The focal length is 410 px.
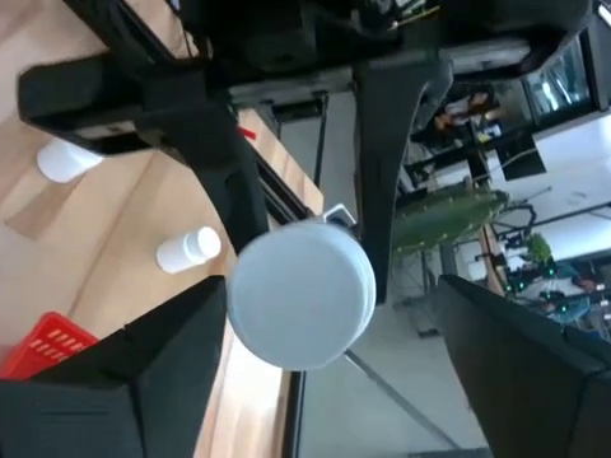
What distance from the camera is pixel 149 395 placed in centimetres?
6.4

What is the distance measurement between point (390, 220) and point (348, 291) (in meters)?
0.047

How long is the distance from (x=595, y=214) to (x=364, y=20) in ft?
15.412

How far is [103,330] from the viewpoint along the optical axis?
1.339ft

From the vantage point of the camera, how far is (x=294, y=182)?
82.3 centimetres

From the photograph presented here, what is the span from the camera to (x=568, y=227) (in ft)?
13.215

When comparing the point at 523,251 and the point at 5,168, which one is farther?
the point at 523,251

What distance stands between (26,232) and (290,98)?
33.5 cm

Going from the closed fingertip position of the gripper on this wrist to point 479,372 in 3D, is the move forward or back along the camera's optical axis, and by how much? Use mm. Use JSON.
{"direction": "back", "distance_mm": 22}

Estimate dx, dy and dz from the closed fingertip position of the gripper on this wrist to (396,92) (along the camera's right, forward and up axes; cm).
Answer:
(1.9, 2.3, 6.2)

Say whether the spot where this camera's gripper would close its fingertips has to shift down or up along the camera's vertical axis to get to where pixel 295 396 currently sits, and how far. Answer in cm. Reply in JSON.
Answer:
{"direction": "down", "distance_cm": 23.0}

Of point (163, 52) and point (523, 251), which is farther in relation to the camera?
point (523, 251)

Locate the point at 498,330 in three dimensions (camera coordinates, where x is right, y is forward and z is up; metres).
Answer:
(0.037, 0.080, -0.019)

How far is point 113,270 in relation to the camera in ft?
1.440

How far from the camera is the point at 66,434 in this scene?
0.148 ft

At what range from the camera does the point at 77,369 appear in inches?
2.37

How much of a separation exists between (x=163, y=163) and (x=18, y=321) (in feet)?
0.869

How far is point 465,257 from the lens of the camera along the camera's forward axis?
3.396 m

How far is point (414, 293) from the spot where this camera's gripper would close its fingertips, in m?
3.605

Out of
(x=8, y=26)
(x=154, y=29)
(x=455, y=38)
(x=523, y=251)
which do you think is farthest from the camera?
(x=523, y=251)

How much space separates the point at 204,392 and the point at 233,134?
0.084 meters

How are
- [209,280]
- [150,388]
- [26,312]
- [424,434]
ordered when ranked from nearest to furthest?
1. [150,388]
2. [209,280]
3. [26,312]
4. [424,434]

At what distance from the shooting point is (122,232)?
463 mm

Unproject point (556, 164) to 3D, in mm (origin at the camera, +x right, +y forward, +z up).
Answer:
(2450, 4023, 627)

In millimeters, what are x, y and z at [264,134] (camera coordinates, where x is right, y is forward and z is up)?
(-77, 774, 177)

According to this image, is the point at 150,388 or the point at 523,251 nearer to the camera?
the point at 150,388

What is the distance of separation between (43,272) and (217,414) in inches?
10.09
